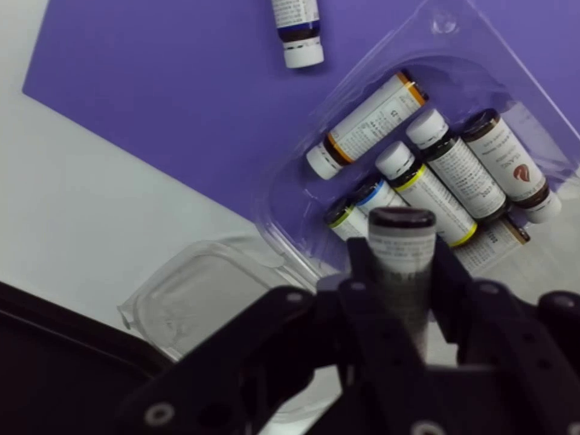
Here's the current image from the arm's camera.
(1) Which lies at a shorter distance from the camera: the point at (122, 384) or the small bottle @ (402, 232)?
(A) the point at (122, 384)
(B) the small bottle @ (402, 232)
Solution: B
(2) The point at (435, 245) — depth?
(A) 0.158 meters
(B) 0.095 meters
(C) 0.057 meters
Solution: A
(3) distance the small bottle @ (402, 232) and the point at (62, 128)
(A) 0.511 meters
(B) 0.252 meters
(C) 0.728 meters
(D) 0.359 meters
Solution: B
